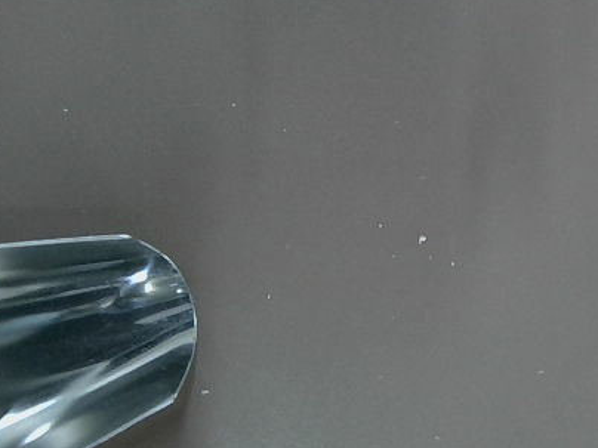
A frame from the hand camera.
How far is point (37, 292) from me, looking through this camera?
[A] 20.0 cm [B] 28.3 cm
B
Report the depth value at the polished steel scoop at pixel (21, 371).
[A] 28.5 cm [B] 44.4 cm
A
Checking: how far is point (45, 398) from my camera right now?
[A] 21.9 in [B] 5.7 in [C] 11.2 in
C
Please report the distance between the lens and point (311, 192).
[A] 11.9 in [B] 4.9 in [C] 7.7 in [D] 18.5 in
A
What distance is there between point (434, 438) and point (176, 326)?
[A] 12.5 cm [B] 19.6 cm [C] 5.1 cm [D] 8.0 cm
A
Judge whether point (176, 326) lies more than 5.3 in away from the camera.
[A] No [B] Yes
B
